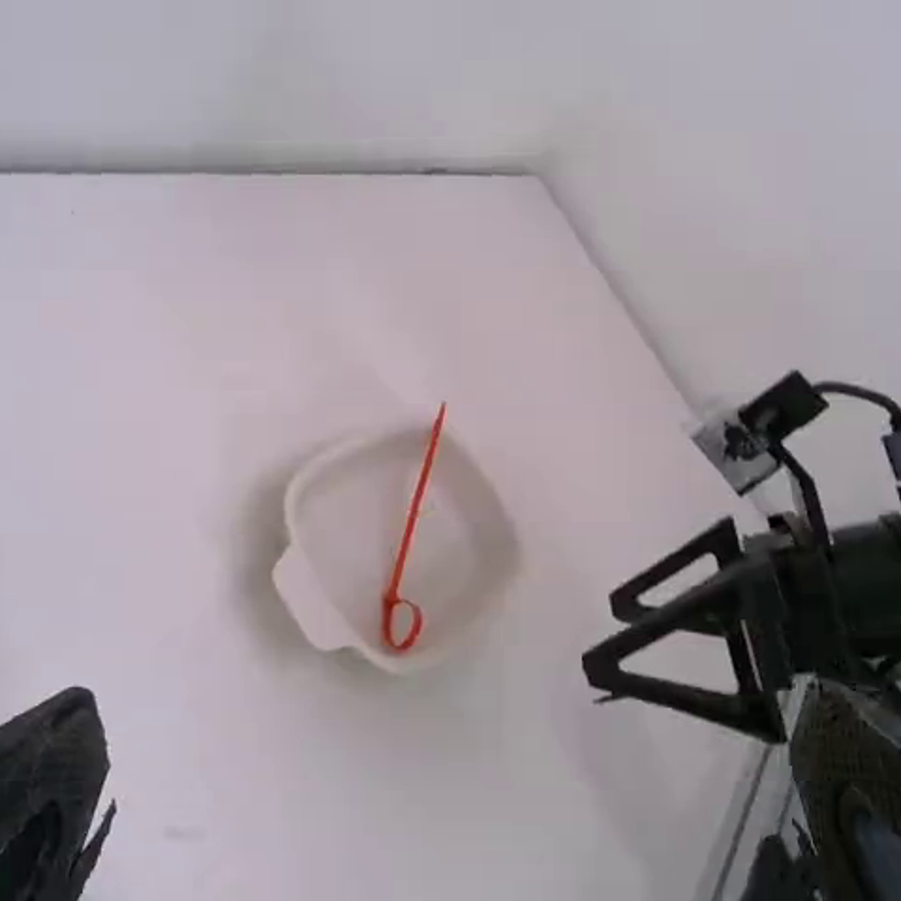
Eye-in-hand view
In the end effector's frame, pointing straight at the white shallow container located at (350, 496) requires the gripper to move down.
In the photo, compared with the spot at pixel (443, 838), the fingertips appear higher.
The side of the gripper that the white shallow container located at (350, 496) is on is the left.
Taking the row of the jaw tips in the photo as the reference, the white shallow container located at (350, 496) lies above it.
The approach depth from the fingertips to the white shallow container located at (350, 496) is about 373 millimeters.
